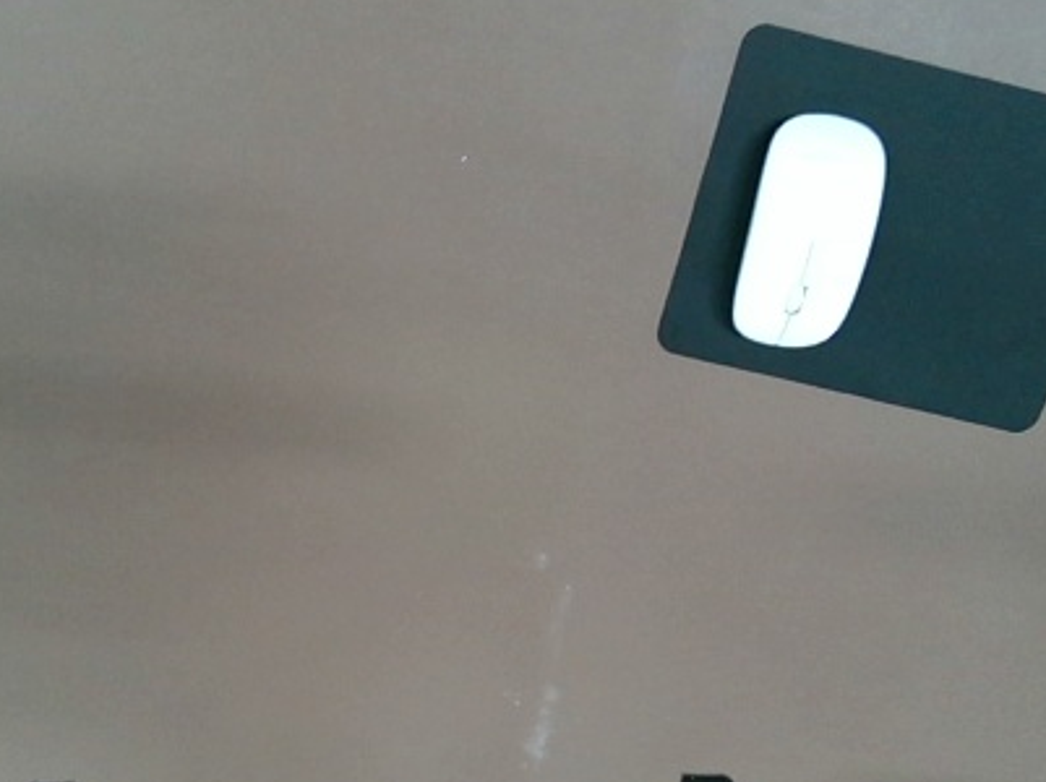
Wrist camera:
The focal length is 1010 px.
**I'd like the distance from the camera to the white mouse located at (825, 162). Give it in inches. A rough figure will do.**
About 19in.

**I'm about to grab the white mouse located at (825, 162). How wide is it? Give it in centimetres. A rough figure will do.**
Somewhere near 6cm.

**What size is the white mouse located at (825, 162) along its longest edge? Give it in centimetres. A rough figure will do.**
I'd put the white mouse located at (825, 162) at 11cm.

